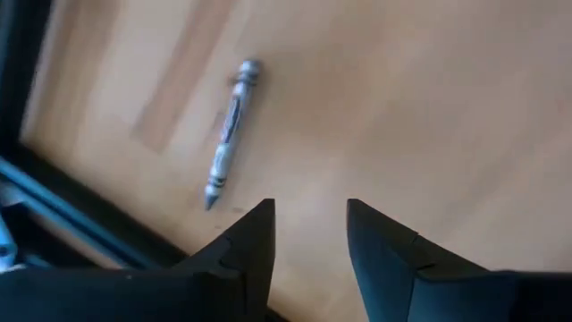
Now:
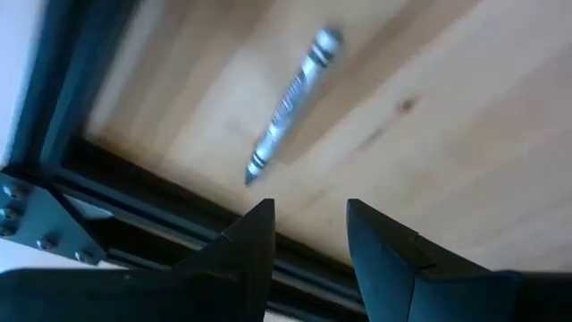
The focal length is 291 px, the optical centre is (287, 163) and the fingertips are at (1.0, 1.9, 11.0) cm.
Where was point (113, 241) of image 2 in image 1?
[24, 238]
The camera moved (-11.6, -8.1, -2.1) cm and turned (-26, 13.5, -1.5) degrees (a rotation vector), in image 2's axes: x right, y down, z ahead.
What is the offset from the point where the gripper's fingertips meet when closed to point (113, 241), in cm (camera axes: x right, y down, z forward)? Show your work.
Match in image 1: (24, 238)
Lens distortion: small
With the camera's turn undone = (24, 238) rotated by (26, -13.5, 1.5) degrees = (-133, 95)
Parallax in x = -133 − 113 = -246 px
Pixels from centre = -133 − 287 = -420 px
Depth = (focal length × move right − pixels from centre × move ahead) ÷ parallax = (291 × (-11.6) − (-420) × (-2.1)) ÷ (-246) = (-3375.6 − 882) ÷ (-246) = -4257.6 ÷ (-246) = 17.3 cm
Right of the camera ≈ -10.5 cm
Down from the camera ≈ 4.7 cm
Offset = (right, down, depth) − fingertips = (-10.5, 4.7, 17.3) − (1.0, 1.9, 11.0) = (-11.5, 2.8, 6.3) cm
Between the fingers? no
